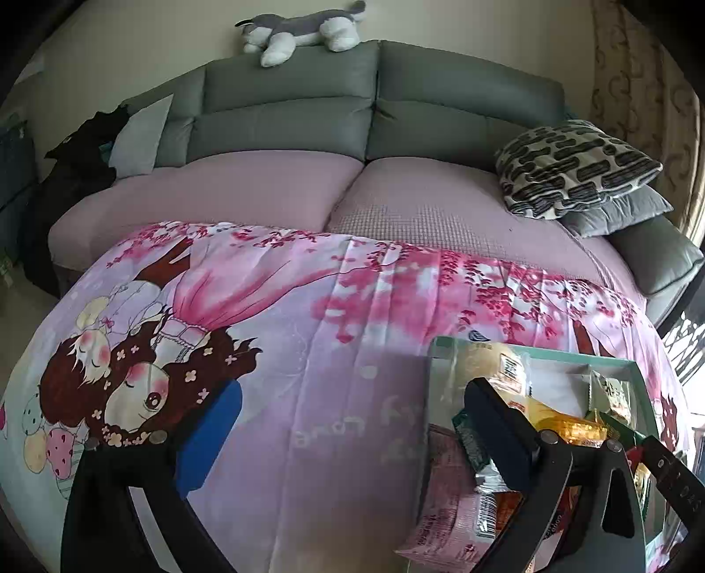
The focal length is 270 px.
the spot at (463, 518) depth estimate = 10 cm
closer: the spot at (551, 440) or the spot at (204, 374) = the spot at (551, 440)
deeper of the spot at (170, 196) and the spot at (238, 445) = the spot at (170, 196)
